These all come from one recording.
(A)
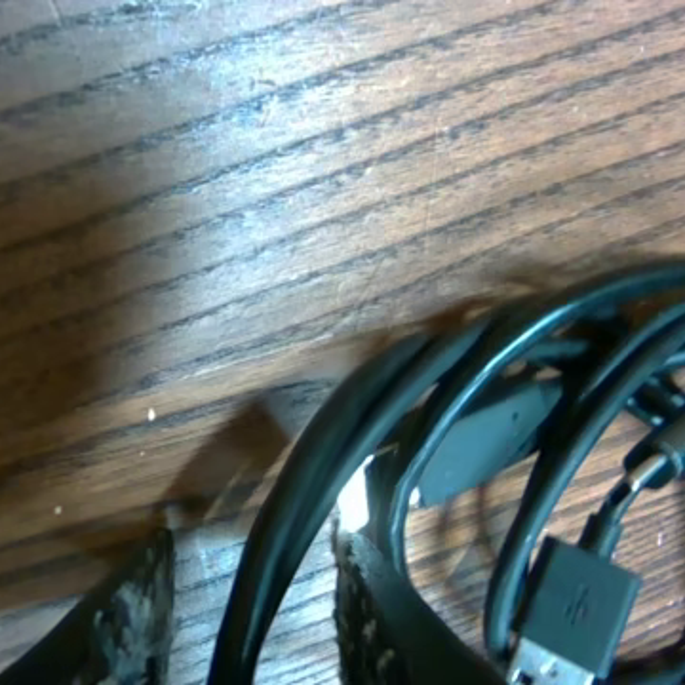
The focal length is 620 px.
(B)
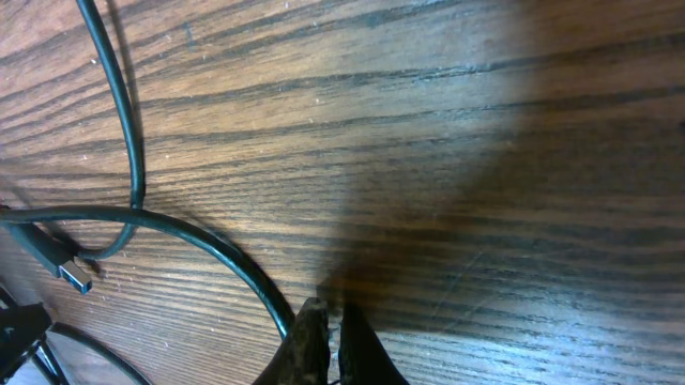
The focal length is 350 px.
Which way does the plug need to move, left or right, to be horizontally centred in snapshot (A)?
left
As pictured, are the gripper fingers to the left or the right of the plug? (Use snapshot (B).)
right
